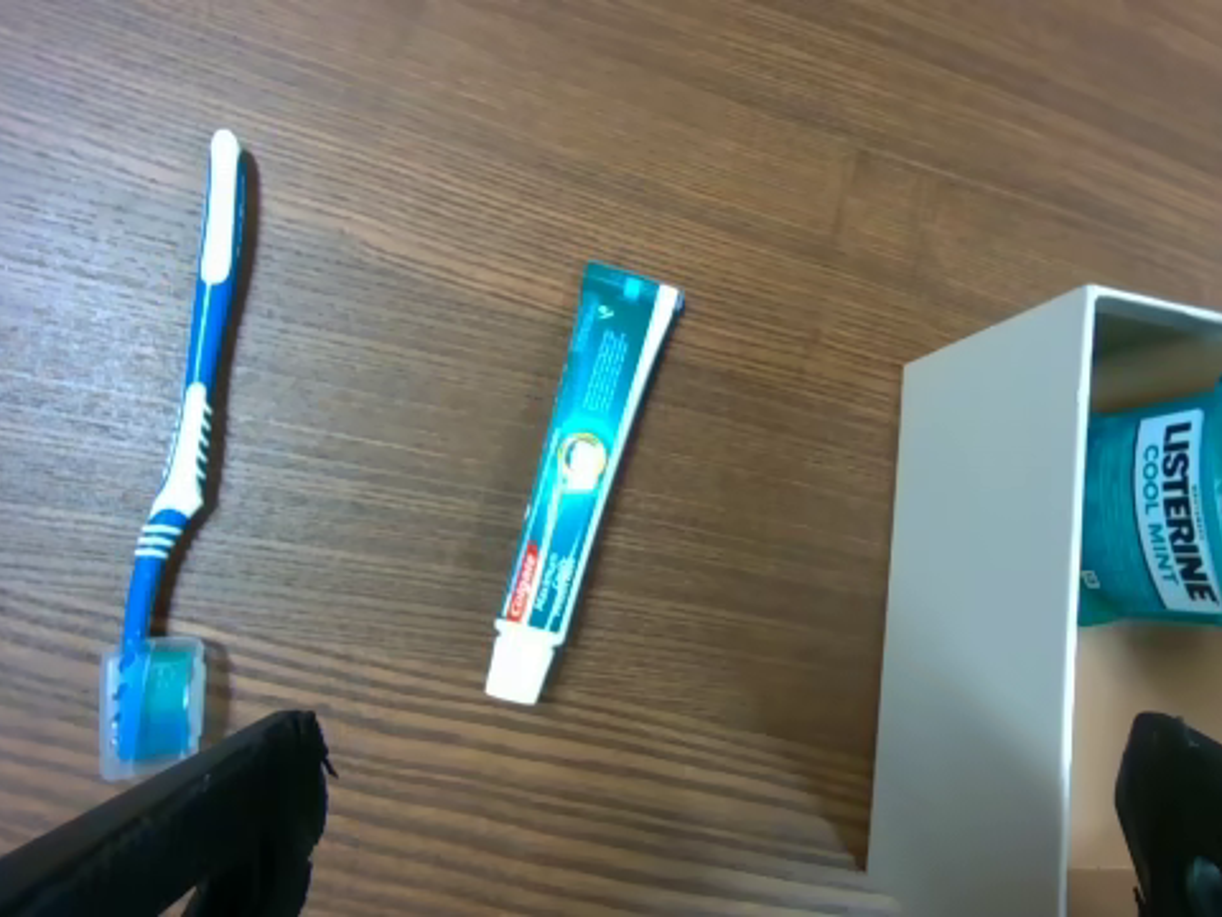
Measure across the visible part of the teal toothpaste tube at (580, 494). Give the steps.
Physical span ≈ 14.2 cm
Edge pixels: (528, 700), (637, 276)
Span in pixels = √((637 − 528)² + (700 − 276)²) = 438 px
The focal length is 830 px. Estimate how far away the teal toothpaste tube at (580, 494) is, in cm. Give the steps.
Depth = focal length × physical span ÷ span in pixels = 830 × 14.2 ÷ 438 = 26.9 cm
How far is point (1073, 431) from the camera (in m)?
0.21
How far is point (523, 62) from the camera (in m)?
0.28
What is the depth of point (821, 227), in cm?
31.0
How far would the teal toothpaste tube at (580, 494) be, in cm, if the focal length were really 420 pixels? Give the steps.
Depth = focal length × physical span ÷ span in pixels = 420 × 14.2 ÷ 438 = 13.6 cm
